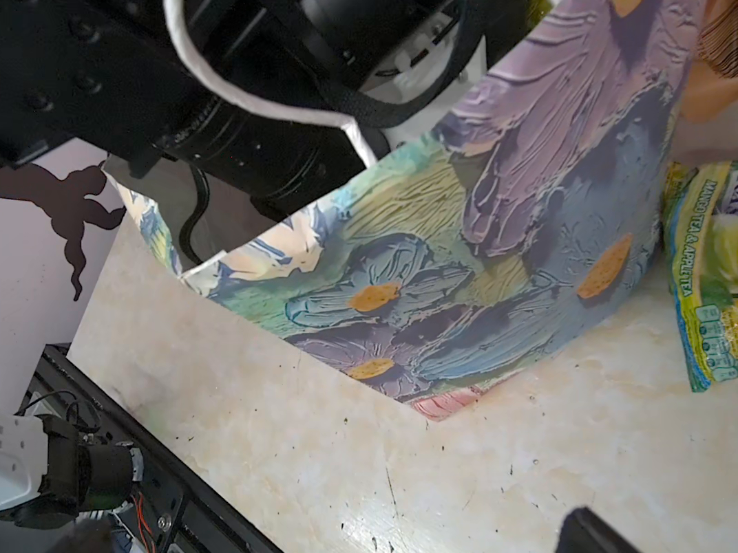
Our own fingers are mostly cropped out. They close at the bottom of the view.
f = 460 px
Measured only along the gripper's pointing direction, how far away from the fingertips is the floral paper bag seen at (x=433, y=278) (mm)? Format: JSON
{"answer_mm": 88}
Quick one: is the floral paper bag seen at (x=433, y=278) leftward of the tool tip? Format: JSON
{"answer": false}
